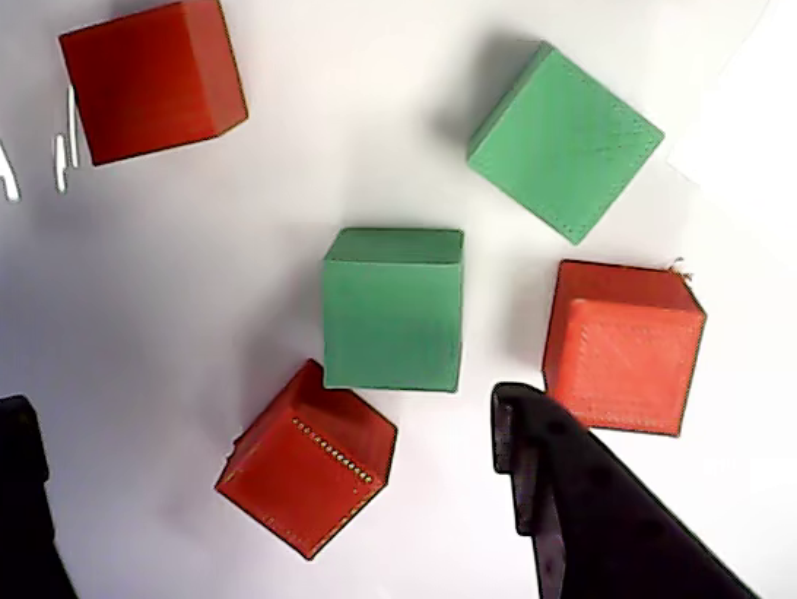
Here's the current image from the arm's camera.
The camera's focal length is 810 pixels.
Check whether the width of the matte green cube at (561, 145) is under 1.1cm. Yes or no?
No
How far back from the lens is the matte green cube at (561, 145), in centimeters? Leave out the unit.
11.8
